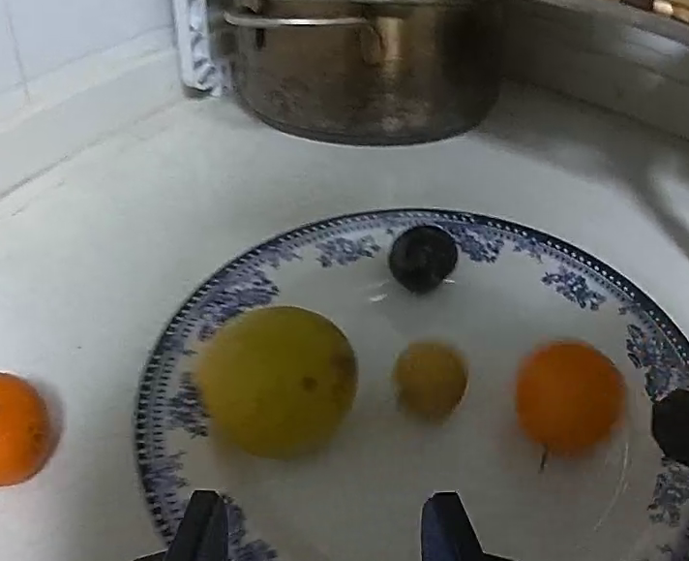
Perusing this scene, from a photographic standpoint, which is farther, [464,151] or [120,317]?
[464,151]

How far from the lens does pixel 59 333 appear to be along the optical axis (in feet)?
0.792

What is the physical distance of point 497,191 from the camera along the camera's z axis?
1.103ft

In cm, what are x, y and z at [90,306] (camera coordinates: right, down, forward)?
(-11.6, 1.0, 25.5)

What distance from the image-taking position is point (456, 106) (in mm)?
377

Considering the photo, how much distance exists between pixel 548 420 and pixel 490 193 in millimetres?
182

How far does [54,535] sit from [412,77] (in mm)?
309

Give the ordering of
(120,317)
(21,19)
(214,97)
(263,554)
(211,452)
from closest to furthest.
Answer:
(263,554)
(211,452)
(120,317)
(21,19)
(214,97)

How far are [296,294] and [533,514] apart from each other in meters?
0.130

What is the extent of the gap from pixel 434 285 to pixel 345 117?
0.503ft

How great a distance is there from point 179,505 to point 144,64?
1.115ft

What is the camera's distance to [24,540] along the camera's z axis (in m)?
0.163

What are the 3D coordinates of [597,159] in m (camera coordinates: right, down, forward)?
(0.173, -0.087, 0.378)

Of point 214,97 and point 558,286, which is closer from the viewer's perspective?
point 558,286

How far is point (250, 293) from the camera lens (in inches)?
9.61

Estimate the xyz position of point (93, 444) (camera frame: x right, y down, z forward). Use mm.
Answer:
(-91, 58, 196)

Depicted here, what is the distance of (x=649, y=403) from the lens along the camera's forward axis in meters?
0.202

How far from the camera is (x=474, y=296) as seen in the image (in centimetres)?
25.5

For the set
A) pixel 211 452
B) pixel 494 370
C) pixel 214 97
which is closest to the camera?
pixel 211 452

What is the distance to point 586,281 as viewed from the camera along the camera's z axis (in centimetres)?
25.3

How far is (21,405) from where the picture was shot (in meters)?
0.175

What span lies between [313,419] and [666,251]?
234 millimetres

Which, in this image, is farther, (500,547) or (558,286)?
(558,286)
